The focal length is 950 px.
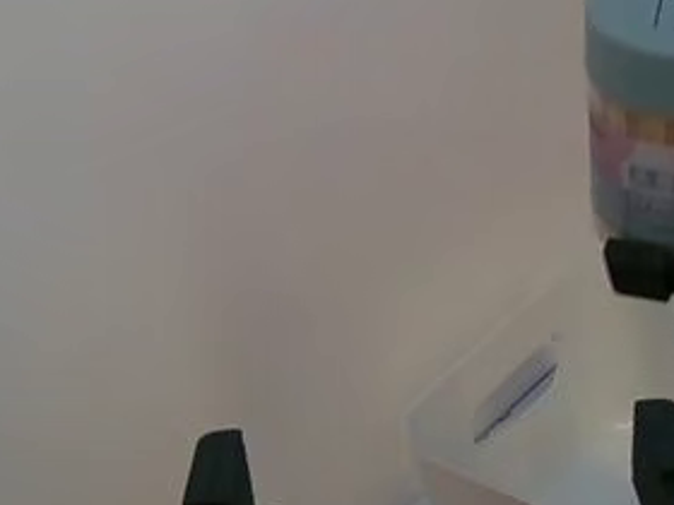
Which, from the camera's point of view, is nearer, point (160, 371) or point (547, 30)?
point (160, 371)

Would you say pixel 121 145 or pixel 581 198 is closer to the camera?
pixel 121 145

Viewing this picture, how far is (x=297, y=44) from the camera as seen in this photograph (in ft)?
1.522

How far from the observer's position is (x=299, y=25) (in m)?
0.462

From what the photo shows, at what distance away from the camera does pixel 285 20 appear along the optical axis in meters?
0.456

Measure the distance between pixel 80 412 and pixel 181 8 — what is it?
183 millimetres

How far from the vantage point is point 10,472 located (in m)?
0.419

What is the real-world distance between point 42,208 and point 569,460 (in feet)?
1.139

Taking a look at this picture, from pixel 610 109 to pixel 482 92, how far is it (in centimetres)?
32.0

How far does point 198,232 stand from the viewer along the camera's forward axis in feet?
1.486

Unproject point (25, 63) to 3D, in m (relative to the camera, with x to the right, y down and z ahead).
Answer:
(-0.124, -0.076, 0.380)

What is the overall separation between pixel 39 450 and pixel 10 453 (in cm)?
1.2

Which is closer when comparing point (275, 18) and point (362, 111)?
point (275, 18)

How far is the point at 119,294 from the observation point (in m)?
0.433

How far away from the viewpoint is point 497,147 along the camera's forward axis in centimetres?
58.3

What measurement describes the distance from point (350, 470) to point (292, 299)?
11.9cm

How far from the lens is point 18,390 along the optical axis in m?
0.412

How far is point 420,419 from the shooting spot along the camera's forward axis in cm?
48.6

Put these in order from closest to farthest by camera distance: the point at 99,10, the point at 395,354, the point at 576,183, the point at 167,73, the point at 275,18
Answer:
the point at 99,10
the point at 167,73
the point at 275,18
the point at 395,354
the point at 576,183

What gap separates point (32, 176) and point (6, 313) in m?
0.057

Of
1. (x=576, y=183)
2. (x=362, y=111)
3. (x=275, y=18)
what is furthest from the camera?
(x=576, y=183)

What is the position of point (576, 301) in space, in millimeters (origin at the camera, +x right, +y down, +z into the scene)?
(144, 29, 568)

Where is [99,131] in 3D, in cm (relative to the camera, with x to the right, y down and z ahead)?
(-10.0, -5.2, 40.8)
